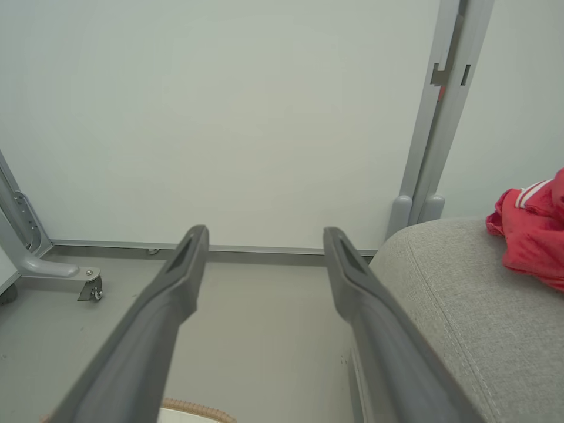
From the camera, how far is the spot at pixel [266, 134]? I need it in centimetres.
63.3
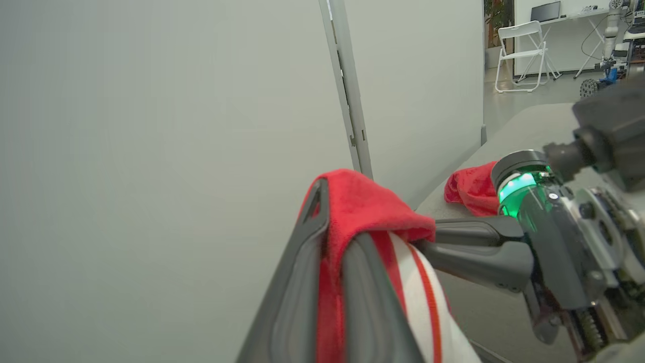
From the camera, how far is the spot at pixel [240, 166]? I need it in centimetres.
57.5
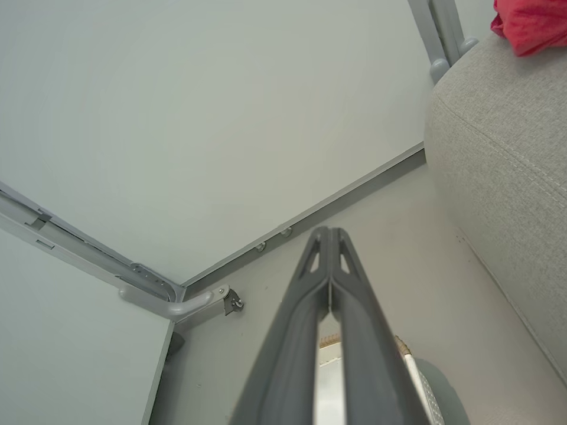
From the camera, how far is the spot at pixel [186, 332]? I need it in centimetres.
100.3
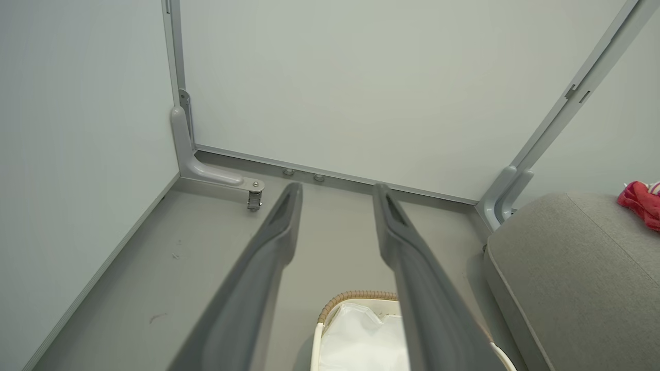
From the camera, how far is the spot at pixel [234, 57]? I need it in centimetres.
62.2
